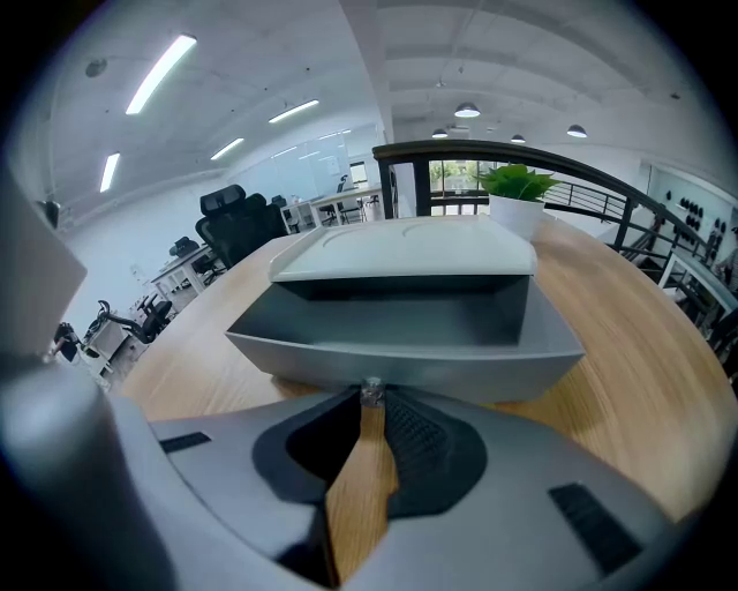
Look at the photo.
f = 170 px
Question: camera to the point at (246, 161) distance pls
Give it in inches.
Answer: About 140.2 in.

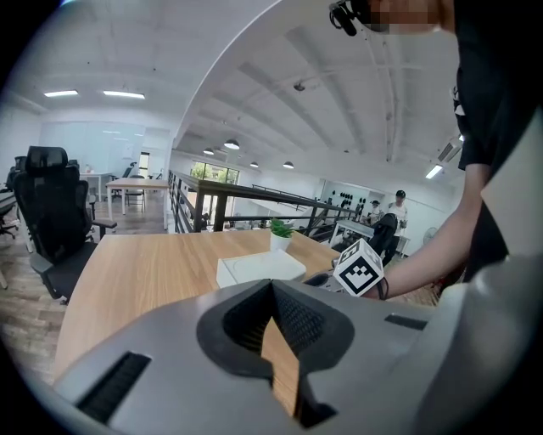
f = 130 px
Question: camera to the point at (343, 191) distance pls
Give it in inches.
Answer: About 213.4 in.

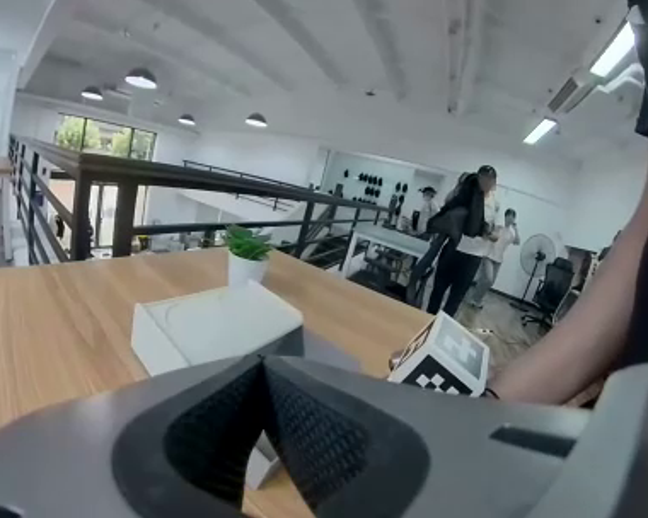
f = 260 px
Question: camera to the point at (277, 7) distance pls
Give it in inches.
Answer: About 109.7 in.

